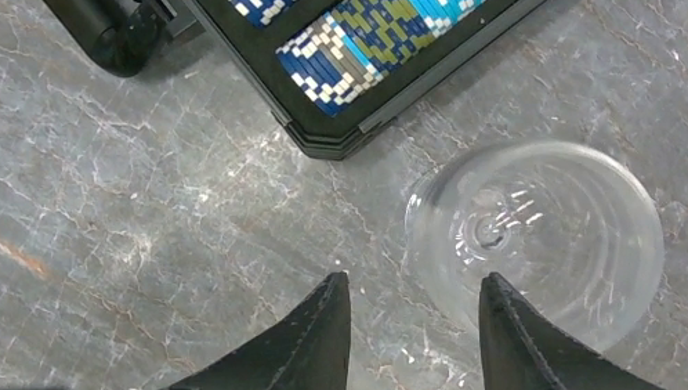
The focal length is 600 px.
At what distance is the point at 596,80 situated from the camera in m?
0.323

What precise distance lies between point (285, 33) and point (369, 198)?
99mm

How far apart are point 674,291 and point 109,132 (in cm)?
32.7

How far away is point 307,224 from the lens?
33.4 centimetres

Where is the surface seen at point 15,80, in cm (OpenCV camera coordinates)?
(-17.3, -6.0, 34.5)

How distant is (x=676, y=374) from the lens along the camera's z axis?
318 mm

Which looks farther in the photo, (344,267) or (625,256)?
(344,267)

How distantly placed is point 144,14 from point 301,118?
0.294 feet

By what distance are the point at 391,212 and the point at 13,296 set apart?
0.210 meters

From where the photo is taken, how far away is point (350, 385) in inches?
13.06

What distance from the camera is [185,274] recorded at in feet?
1.110

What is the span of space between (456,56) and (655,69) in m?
0.127

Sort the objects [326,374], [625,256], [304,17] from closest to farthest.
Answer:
[326,374] < [625,256] < [304,17]

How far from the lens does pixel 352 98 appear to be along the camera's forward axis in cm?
27.8

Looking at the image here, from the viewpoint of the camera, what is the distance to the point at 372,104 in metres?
0.282

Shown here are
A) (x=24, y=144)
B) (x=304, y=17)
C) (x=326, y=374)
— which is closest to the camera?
(x=326, y=374)

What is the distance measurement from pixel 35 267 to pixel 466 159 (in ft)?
0.792

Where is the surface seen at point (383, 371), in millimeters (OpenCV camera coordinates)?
(23, 99, 330)

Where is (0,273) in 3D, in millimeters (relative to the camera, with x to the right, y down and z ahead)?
(-183, 43, 345)

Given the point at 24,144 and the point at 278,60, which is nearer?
the point at 278,60

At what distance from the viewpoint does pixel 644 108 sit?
32.1 centimetres

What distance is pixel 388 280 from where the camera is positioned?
0.330 meters
